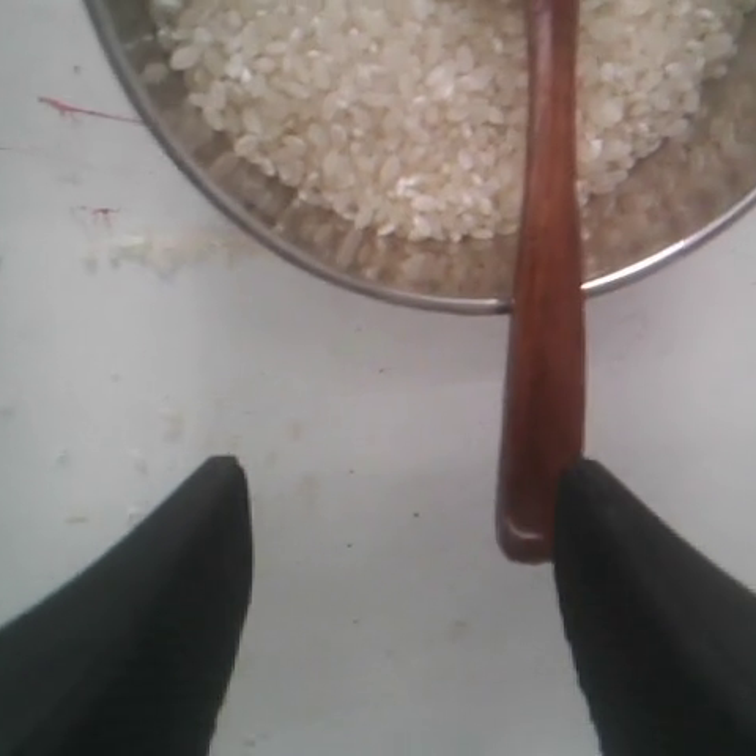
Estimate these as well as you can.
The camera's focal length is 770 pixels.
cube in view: False.
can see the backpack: False.
